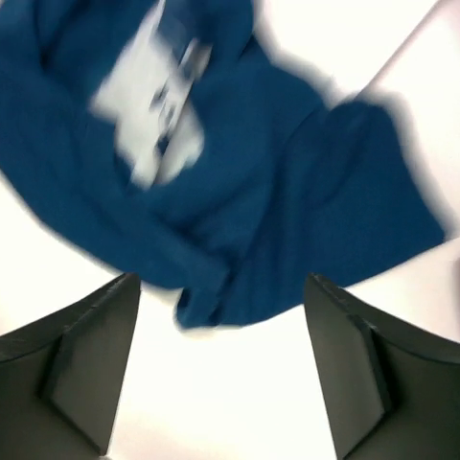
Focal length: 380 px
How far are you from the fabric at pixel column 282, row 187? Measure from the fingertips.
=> 20.2 cm
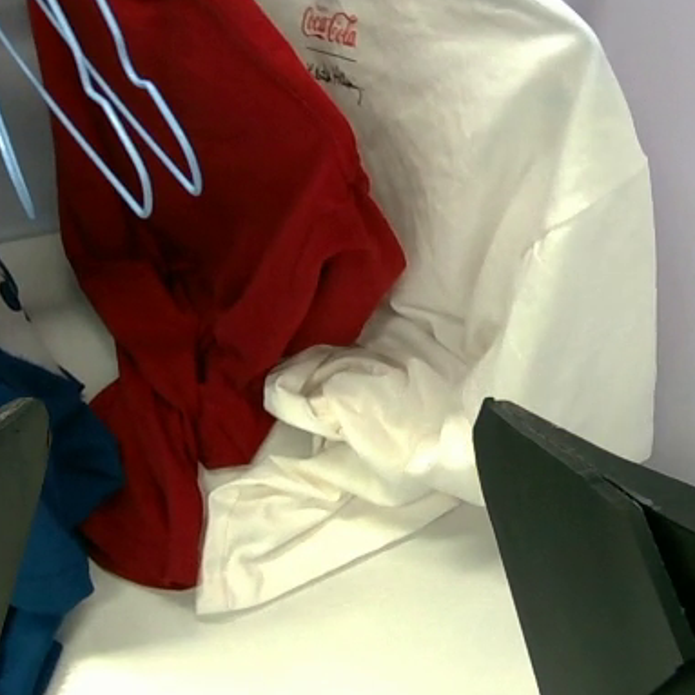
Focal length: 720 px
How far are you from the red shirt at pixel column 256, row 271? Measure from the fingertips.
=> 31.6 cm
